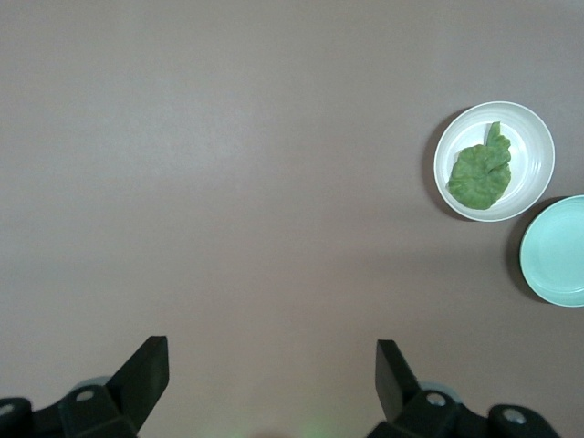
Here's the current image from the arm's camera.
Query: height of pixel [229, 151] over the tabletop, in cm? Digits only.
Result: 0.0
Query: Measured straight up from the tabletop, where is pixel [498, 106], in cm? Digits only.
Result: 2.1
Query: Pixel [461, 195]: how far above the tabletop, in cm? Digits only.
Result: 1.6
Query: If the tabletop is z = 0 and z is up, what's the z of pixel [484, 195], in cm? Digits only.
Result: 1.7
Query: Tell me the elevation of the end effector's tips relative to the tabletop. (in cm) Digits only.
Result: 47.4
